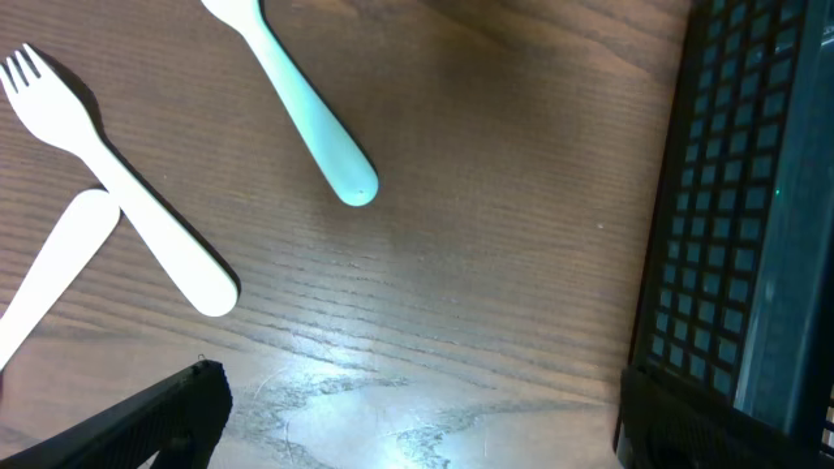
left/right shift for the pale blue handle located at (x=348, y=171) (mm): left by 36
forward end effector travel left to the pale blue handle located at (x=348, y=171) (mm): 136
sideways alignment to the white handle located at (x=85, y=226) (mm): left by 165
camera depth of the white fork located at (x=47, y=106) (mm): 199
side shift to align with the white fork located at (x=47, y=106) (mm): left by 177
